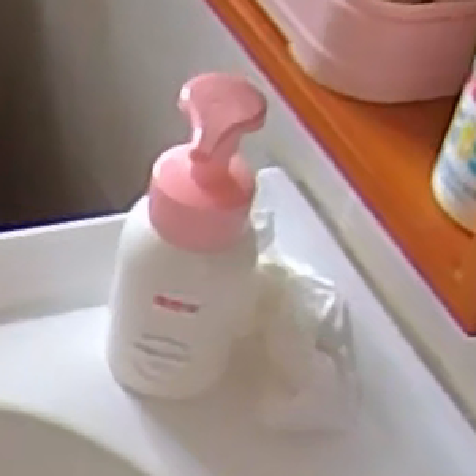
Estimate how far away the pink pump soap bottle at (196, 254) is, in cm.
53.7
